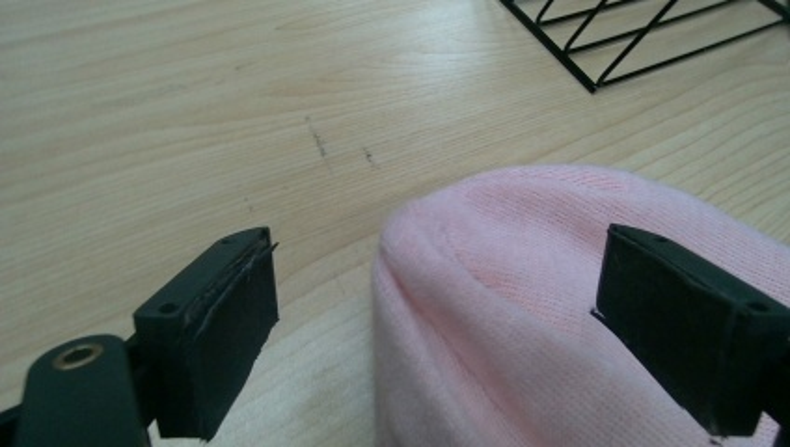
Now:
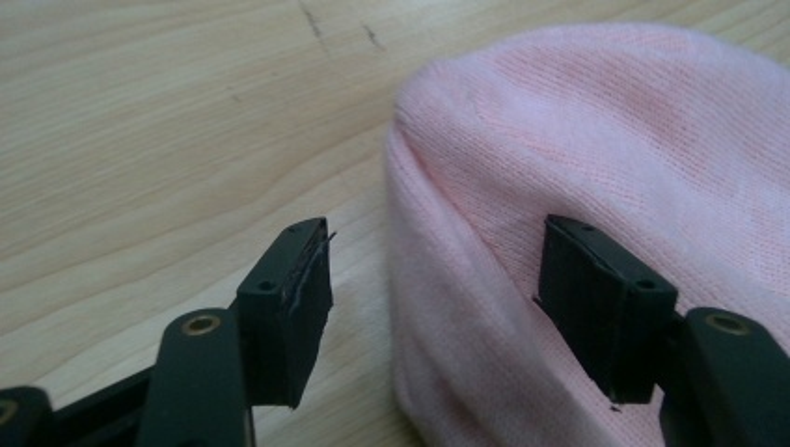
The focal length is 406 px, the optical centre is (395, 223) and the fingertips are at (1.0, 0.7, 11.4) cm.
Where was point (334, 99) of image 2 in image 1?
[334, 211]
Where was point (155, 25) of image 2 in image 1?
[187, 143]
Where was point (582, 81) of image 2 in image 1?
[538, 211]
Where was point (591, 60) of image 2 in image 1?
[544, 196]
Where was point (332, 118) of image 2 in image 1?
[332, 227]
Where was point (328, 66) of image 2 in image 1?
[331, 181]
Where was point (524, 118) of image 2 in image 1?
[488, 244]
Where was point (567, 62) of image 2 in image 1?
[524, 197]
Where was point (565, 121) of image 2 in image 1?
[523, 247]
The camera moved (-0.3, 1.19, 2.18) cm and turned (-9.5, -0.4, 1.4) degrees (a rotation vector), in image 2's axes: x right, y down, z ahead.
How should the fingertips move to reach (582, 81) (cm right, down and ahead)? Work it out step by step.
In image 1: (538, 211)
Lens distortion: small
Without the rotation = (538, 211) rotated by (9.5, 0.4, -1.4) degrees = (543, 139)
Disparity in y = 139 - 81 = 58 px
Pixels from centre = 139 - 223 = -84 px
Depth = (focal length * move down - pixels from centre * move ahead) / disparity = (406 * 1.19 - (-84) * 2.18) / 58 = (483.14 - (-183.12)) / 58 = 666.26 / 58 = 11.5 cm
Right of the camera = (x - centre x) * depth / focal length = (582 - 395) * 11.5 / 406 = 5.3 cm
Down from the camera = (y - centre y) * depth / focal length = (81 - 223) * 11.5 / 406 = -4.0 cm
Offset = (right, down, depth) - fingertips = (5.3, -4.0, 11.5) - (1.0, 0.7, 11.4) = (4.3, -4.7, 0.1) cm
If I closed now, would that point be between the fingertips? no
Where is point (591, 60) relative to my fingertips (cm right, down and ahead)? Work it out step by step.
In image 1: (544, 196)
Lens distortion: small
Without the rotation = (544, 196) rotated by (9.5, 0.4, -1.4) degrees = (550, 123)
Disparity in y = 123 - 60 = 63 px
Pixels from centre = 123 - 223 = -100 px
Depth = (focal length * move down - pixels from centre * move ahead) / disparity = (406 * 1.19 - (-100) * 2.18) / 63 = (483.14 - (-218)) / 63 = 701.14 / 63 = 11.1 cm
Right of the camera = (x - centre x) * depth / focal length = (591 - 395) * 11.1 / 406 = 5.4 cm
Down from the camera = (y - centre y) * depth / focal length = (60 - 223) * 11.1 / 406 = -4.5 cm
Offset = (right, down, depth) - fingertips = (5.4, -4.5, 11.1) - (1.0, 0.7, 11.4) = (4.4, -5.2, -0.3) cm
If I closed now, would that point be between the fingertips? no
